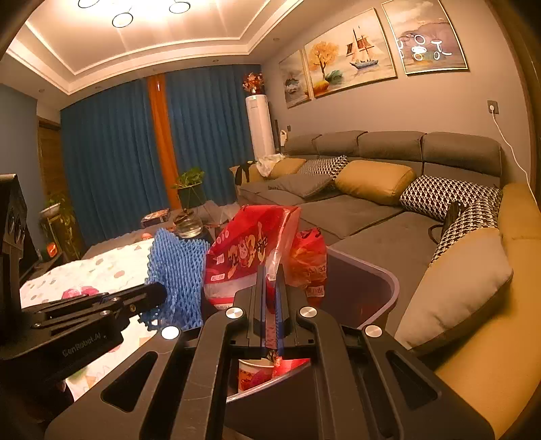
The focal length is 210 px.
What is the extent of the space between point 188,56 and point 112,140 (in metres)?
1.665

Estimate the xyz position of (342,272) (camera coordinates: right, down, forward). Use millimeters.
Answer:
(89, 63, 240)

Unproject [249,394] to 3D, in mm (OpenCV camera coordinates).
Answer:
(-13, 109, 98)

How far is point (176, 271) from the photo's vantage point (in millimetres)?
192

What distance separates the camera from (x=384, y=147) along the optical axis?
1.411 m

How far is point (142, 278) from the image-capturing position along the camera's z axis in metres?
0.376

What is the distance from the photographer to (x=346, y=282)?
0.236 metres

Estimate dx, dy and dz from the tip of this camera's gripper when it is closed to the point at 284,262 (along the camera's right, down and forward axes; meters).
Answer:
(0.009, -0.008, 0.013)

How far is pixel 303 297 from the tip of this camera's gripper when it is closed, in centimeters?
3.5

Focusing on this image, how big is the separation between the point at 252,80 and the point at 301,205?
2.563 metres

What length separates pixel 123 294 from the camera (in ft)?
0.377

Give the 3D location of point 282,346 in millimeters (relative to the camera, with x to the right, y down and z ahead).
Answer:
(5, 47, 69)

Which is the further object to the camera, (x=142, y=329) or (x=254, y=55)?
(x=254, y=55)

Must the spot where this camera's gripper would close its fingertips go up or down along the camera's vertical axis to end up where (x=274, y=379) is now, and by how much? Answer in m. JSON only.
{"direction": "down", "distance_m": 0.066}

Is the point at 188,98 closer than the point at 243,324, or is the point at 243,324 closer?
the point at 243,324

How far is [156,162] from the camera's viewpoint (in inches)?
107.00

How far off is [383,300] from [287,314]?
0.149m

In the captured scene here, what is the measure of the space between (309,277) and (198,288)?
0.366 ft

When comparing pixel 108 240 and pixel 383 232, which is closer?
pixel 383 232

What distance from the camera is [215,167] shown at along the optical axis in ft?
10.319

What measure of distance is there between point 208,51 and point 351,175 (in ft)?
8.968

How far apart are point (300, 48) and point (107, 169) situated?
3.197m

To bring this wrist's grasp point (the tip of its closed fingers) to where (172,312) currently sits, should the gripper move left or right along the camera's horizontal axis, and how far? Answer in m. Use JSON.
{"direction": "left", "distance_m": 0.085}

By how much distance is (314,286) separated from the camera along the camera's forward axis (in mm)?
154

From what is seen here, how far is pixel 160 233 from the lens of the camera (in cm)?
21.8

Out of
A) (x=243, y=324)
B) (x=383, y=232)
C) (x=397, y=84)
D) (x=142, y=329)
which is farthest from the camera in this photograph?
(x=397, y=84)

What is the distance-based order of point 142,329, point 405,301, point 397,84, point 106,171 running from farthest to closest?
point 106,171, point 397,84, point 405,301, point 142,329
